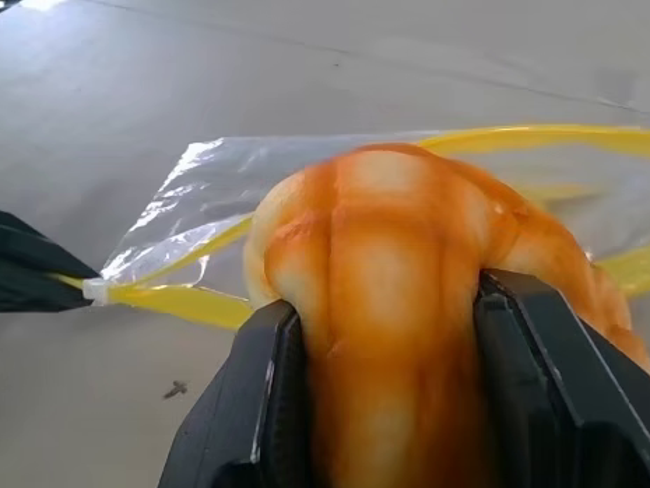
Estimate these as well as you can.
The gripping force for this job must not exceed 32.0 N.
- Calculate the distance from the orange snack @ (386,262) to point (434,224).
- 1 centimetre.
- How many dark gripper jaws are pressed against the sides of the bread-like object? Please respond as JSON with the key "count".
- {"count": 2}
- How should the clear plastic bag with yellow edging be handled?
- Gently, without tearing the thin plastic
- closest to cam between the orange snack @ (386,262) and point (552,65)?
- The orange snack @ (386,262).
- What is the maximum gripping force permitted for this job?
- 32.0 N
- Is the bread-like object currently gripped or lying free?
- Gripped
